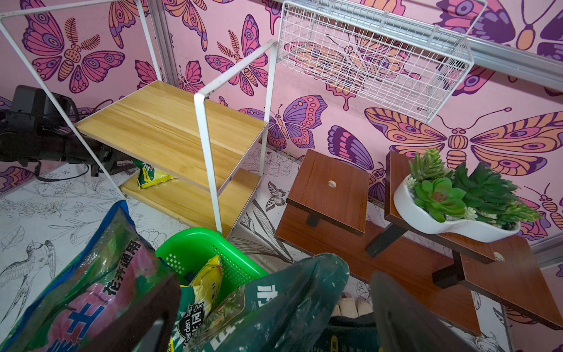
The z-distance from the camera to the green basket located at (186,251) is 0.380 meters.
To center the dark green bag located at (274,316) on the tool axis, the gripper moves 0.002 meters left and 0.067 meters down.
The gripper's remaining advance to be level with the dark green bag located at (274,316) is 0.025 meters.
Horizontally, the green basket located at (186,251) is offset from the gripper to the left.
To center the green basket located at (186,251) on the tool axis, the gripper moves 0.175 meters left and 0.208 meters down.
